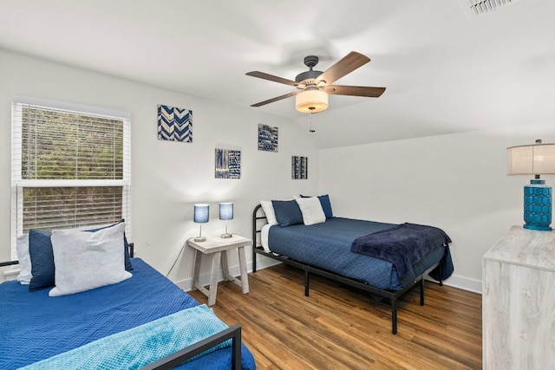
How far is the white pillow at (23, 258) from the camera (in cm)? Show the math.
Edge pixels: (24, 233), (24, 284)
Real size ≈ 36.8 cm
Size in the image = 284 − 233 = 51 px
Focal length ≈ 260 px
Distance = focal length × real size ÷ size in the image = 260 × 36.8 ÷ 51 = 187.6 cm
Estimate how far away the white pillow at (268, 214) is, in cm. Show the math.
Edge pixels: (265, 200), (272, 225)
Real size ≈ 37.4 cm
Size in the image = √((272 − 265)² + (225 − 200)²) = 26 px
Distance = focal length × real size ÷ size in the image = 260 × 37.4 ÷ 26 = 374.0 cm
